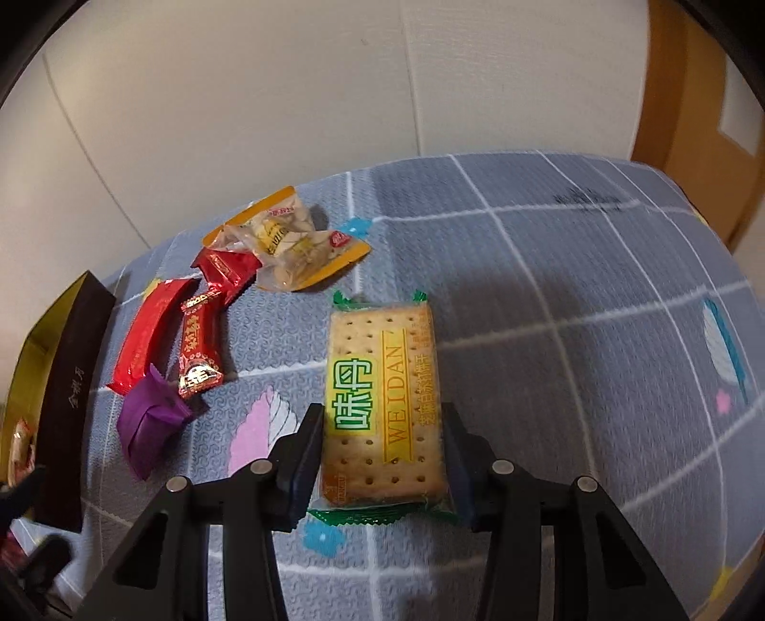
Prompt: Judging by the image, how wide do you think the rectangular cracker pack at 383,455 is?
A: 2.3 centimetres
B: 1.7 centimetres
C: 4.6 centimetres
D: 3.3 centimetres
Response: C: 4.6 centimetres

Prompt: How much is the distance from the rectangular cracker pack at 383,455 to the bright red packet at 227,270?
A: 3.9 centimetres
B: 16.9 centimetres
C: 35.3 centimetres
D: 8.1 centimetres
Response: B: 16.9 centimetres

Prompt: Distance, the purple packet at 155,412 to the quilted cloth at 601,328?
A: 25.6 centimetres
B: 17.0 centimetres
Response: A: 25.6 centimetres

